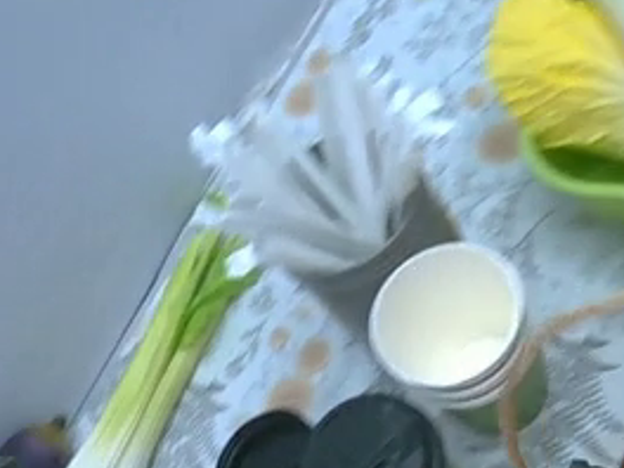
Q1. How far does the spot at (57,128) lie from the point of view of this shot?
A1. Maybe 29.2 inches.

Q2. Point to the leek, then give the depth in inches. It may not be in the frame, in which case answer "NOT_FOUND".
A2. (143,398), 29.2 inches

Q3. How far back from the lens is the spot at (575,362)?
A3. The camera is 24.8 inches from the spot at (575,362).

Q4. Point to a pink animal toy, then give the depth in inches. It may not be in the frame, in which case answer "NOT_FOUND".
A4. NOT_FOUND

